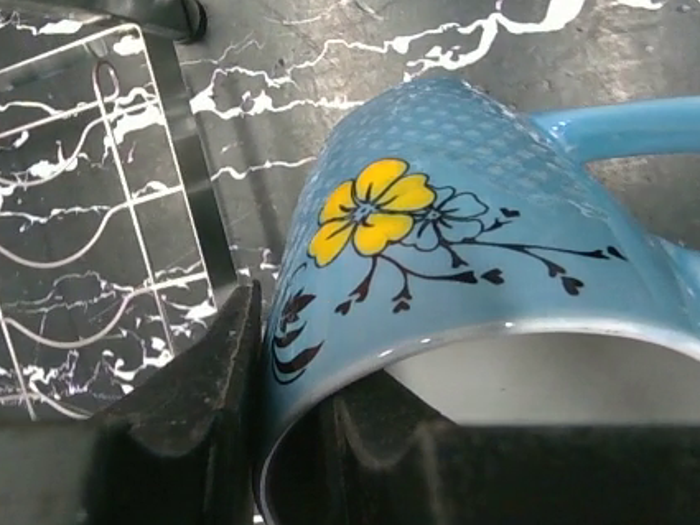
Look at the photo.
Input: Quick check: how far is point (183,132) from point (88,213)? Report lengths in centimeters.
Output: Approx. 6.9 cm.
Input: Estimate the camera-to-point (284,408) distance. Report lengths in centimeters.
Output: Approx. 9.4 cm.
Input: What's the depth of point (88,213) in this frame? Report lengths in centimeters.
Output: Approx. 32.5 cm.
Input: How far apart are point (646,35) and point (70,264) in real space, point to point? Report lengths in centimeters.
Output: Approx. 29.4 cm.
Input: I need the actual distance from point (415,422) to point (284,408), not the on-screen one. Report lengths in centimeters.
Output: Approx. 2.3 cm.
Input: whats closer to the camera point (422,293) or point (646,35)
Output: Point (422,293).
